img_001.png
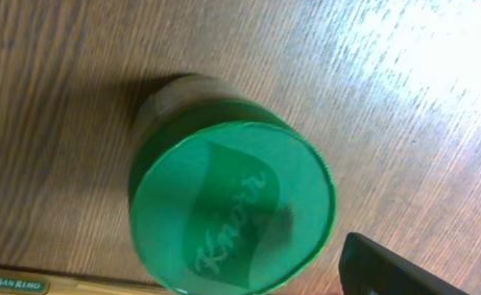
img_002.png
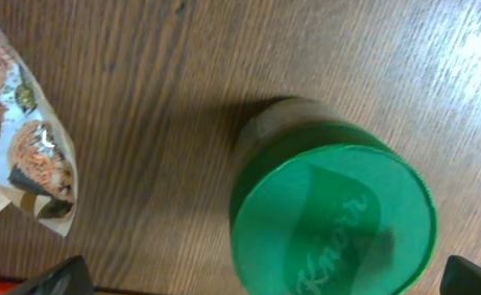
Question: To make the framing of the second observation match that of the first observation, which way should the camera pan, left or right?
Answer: right

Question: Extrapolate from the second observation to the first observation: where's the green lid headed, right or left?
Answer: left

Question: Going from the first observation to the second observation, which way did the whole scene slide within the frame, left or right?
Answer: right

